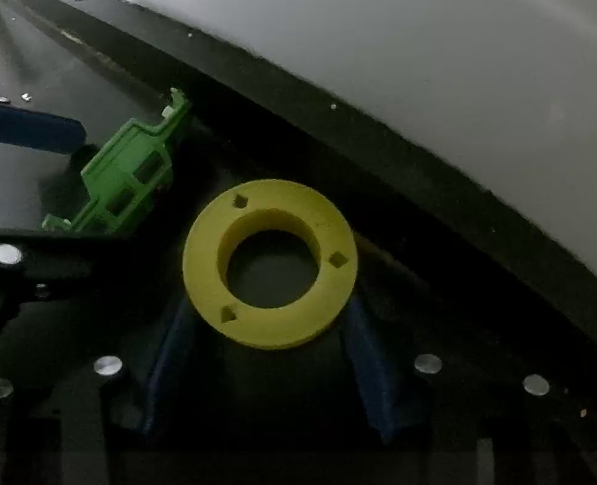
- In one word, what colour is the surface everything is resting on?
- Black
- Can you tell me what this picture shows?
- A yellow ring with three small diamond-shaped holes sits between two blue gripper fingers, with a green plastic-looking part off to the left on a dark surface.
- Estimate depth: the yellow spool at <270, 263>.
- approximately 13.4 cm
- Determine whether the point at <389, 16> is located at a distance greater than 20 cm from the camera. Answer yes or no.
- no
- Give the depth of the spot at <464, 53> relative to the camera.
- approximately 8.0 cm
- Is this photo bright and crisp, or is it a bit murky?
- It's dim and slightly soft, with much of the scene lost in dark shadow.
